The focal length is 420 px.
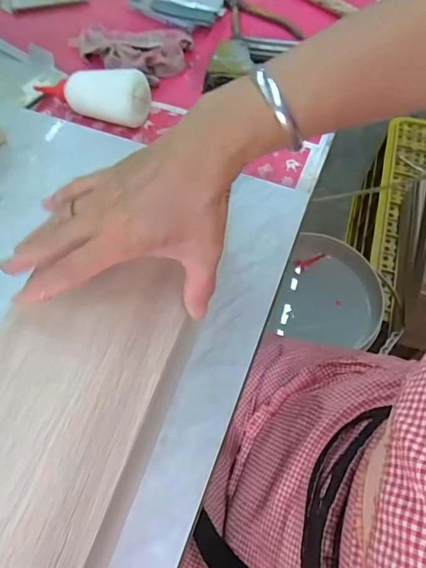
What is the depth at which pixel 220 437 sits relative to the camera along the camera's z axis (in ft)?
1.20

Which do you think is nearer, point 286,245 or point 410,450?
point 410,450

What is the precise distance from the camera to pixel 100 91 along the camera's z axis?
1.655 ft

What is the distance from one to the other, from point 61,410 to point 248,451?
0.24 m

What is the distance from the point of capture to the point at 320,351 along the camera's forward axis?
51.6cm

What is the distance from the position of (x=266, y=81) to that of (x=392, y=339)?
59.8 cm

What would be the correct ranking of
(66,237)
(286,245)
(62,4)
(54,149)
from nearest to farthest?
(66,237)
(286,245)
(54,149)
(62,4)

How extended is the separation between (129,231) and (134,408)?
11.8cm

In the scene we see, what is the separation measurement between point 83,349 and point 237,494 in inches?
9.25

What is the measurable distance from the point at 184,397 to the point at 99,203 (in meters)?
0.19

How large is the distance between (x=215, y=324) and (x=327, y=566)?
0.21m

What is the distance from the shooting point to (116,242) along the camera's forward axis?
276 mm

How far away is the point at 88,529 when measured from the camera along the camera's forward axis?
0.25 meters

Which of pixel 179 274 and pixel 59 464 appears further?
pixel 179 274

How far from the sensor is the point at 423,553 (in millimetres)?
165

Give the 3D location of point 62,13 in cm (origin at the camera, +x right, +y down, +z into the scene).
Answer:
(-23.8, -42.8, 67.0)

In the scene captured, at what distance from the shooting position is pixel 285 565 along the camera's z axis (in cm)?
33.2

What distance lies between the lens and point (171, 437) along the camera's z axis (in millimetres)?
362

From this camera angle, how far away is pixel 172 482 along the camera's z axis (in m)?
0.34

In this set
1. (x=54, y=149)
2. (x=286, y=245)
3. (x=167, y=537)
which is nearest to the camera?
(x=167, y=537)

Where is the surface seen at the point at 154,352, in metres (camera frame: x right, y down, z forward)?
(-0.042, 0.049, 0.304)

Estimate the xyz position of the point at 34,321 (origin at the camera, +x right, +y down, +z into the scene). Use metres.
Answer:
(-0.130, 0.027, 0.308)
